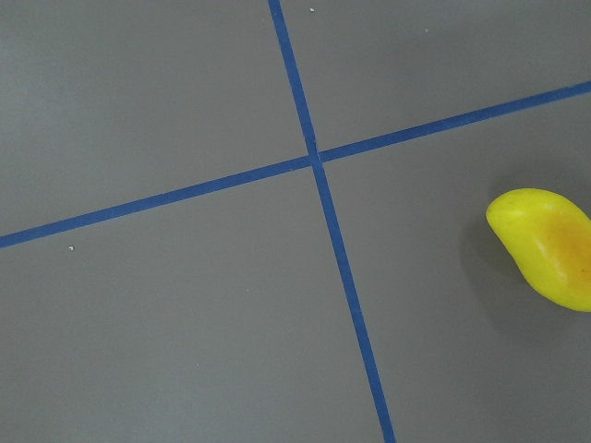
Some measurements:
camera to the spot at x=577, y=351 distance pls 15.3 inches
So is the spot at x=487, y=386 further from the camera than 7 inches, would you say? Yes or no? Yes
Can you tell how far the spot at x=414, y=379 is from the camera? 15.4 inches
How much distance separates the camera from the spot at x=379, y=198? 15.2 inches
